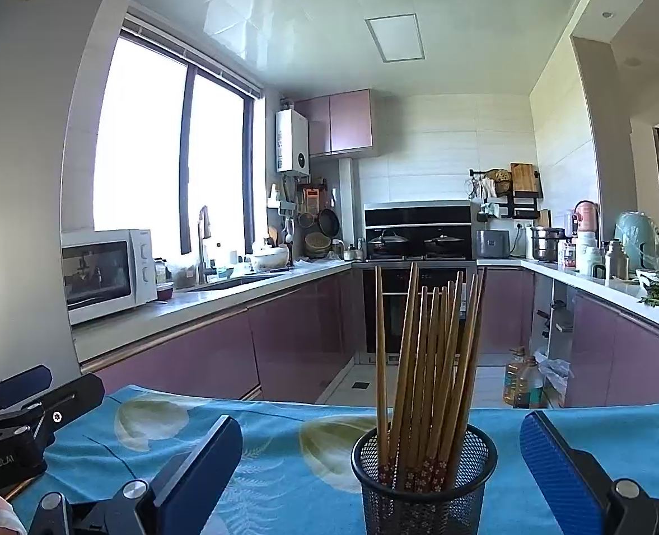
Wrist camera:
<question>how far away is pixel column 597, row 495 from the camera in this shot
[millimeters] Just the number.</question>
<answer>49</answer>
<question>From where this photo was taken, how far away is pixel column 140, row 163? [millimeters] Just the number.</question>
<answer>1517</answer>
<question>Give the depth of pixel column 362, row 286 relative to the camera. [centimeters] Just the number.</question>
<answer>247.8</answer>
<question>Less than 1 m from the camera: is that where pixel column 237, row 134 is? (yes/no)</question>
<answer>No</answer>
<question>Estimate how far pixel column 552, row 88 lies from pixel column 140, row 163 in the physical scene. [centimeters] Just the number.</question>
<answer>258.2</answer>
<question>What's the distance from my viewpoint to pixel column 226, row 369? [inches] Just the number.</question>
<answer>41.9</answer>
